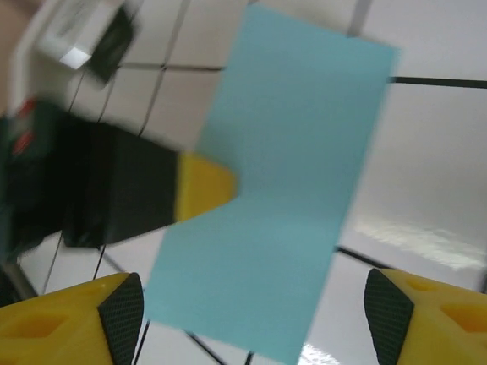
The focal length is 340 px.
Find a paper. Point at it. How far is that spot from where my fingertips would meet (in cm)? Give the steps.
Where the fingertips would meet: at (254, 289), depth: about 9.3 cm
Paper: at (289, 187), depth: about 18.9 cm
Forward = object depth - fingertip depth = 18.9 - 9.3 = 9.6 cm
Right of the fingertips: about 2.2 cm
Down from the fingertips: about -2.2 cm
Total distance = sqrt(forward^2 + right^2 + down^2) = sqrt(9.6^2 + 2.2^2 + (-2.2)^2) = 10.1 cm
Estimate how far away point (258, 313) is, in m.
0.186
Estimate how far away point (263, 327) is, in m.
0.186
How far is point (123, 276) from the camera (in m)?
0.084
